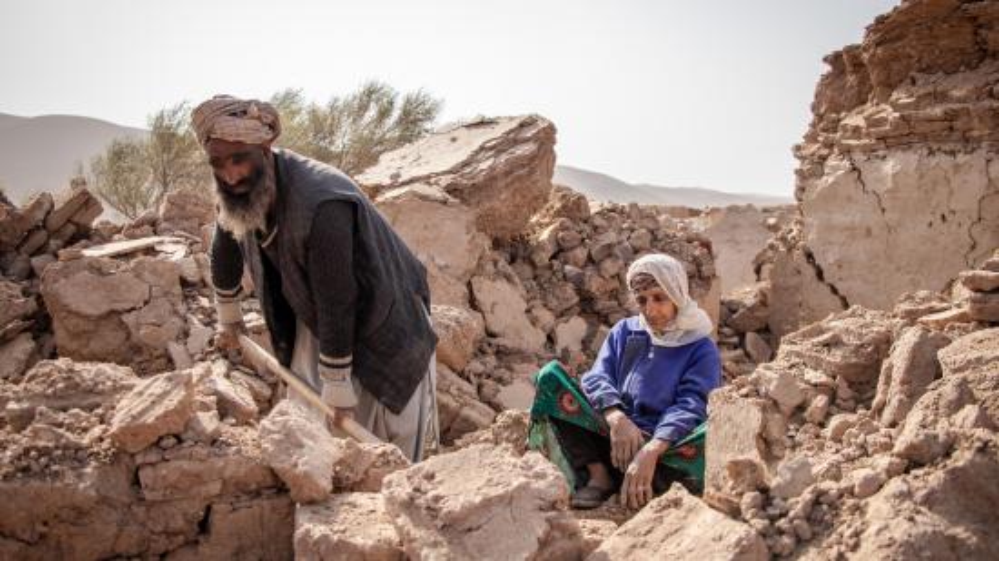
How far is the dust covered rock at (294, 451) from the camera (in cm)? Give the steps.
Endpoints: (271, 411), (331, 493)
Actual size ~ 26.8 cm
Size in the image = sqrt((331 - 271)**2 + (493 - 411)**2) = 102 px
Focal length ~ 760 px
Depth = focal length * actual size / size in the image = 760 * 26.8 / 102 = 199.7 cm
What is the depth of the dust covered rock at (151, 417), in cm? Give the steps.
Endpoints: (107, 433), (195, 392)
Actual size ~ 26.1 cm
Size in the image = sqrt((195 - 107)**2 + (433 - 392)**2) = 97 px
Depth = focal length * actual size / size in the image = 760 * 26.1 / 97 = 204.5 cm
